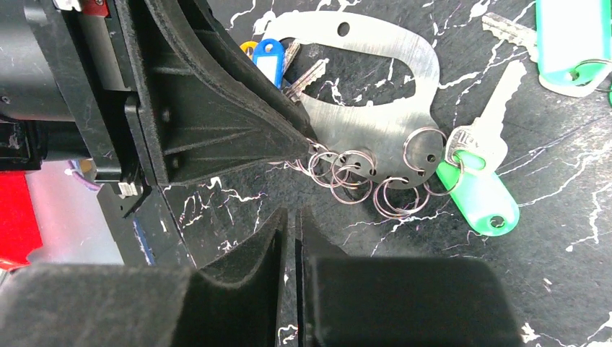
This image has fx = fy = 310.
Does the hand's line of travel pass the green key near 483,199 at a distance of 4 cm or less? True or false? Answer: False
